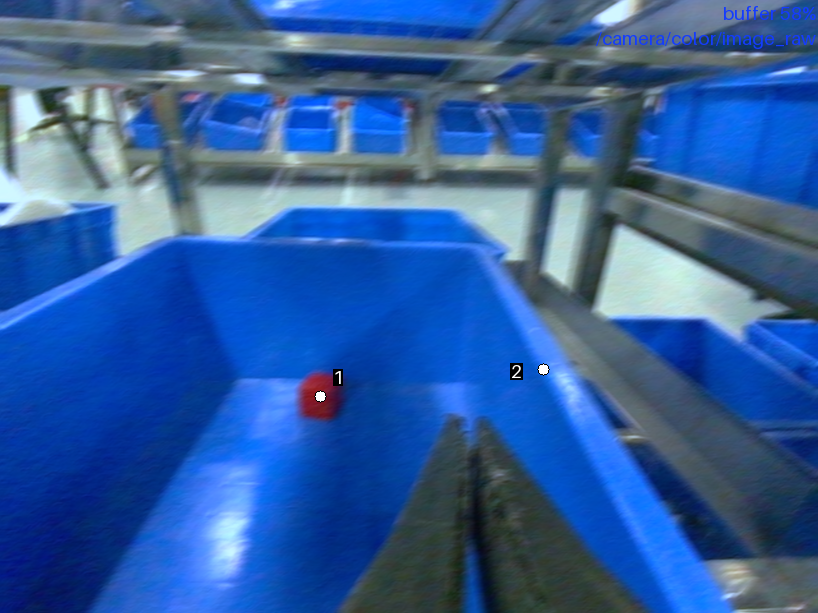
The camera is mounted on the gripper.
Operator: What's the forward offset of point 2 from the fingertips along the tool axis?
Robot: approx. 15.0 centimetres
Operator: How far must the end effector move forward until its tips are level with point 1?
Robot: approx. 33.5 centimetres
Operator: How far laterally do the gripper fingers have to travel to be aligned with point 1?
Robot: left: 11.5 centimetres
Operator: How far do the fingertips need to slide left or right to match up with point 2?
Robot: right: 5.5 centimetres
